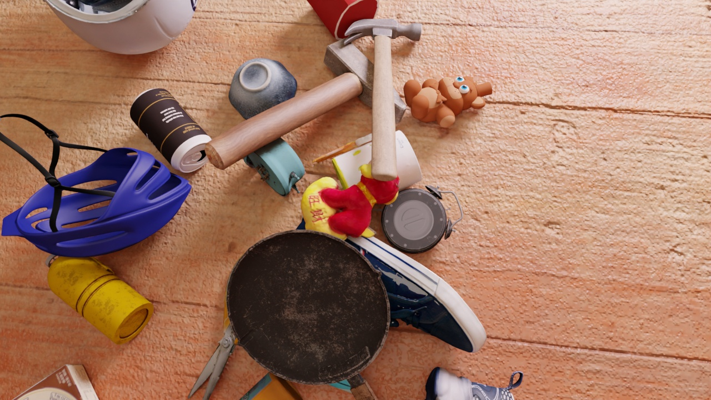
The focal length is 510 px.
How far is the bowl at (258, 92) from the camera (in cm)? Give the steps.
Opposite edges: (230, 102), (291, 73)
Actual span parallel to the image plane ~ 10.5 cm
Span in pixels = sqrt((291 - 230)**2 + (102 - 73)**2) = 68 px
Distance from the camera = focal length * actual span / span in pixels = 510 * 10.5 / 68 = 78.8 cm
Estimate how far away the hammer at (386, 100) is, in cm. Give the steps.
Opposite edges: (399, 23), (372, 177)
Actual span parallel to the image plane ~ 21.8 cm
Span in pixels = sqrt((399 - 372)**2 + (177 - 23)**2) = 156 px
Distance from the camera = focal length * actual span / span in pixels = 510 * 21.8 / 156 = 71.3 cm
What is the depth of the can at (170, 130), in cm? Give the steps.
Opposite edges: (139, 94), (204, 165)
Actual span parallel to the image plane ~ 14.7 cm
Span in pixels = sqrt((204 - 139)**2 + (165 - 94)**2) = 96 px
Distance from the camera = focal length * actual span / span in pixels = 510 * 14.7 / 96 = 78.1 cm
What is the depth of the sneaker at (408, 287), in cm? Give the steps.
Opposite edges: (346, 240), (483, 327)
Actual span parallel to the image plane ~ 21.3 cm
Span in pixels = sqrt((483 - 346)**2 + (327 - 240)**2) = 162 px
Distance from the camera = focal length * actual span / span in pixels = 510 * 21.3 / 162 = 67.1 cm
